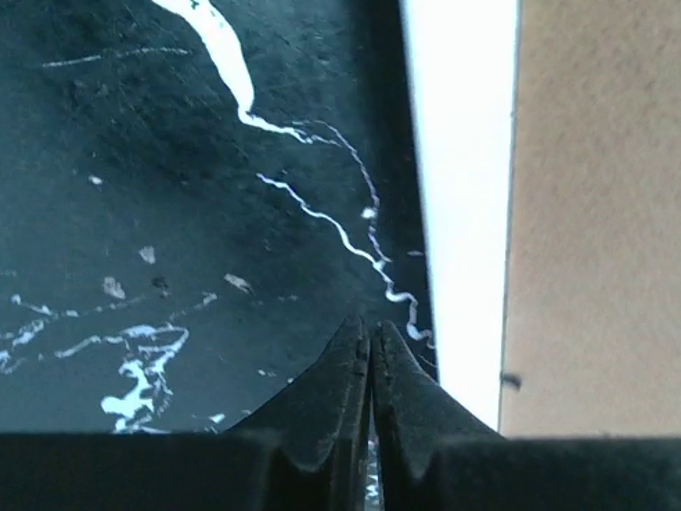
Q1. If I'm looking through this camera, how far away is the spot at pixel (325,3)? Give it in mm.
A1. roughly 111 mm

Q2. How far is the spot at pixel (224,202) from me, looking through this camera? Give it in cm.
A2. roughly 13.4 cm

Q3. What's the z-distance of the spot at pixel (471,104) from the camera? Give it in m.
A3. roughly 0.143 m

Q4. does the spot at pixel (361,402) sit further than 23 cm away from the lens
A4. no

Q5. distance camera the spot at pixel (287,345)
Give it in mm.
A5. roughly 174 mm

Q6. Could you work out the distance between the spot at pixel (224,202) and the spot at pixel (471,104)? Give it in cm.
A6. roughly 6.3 cm

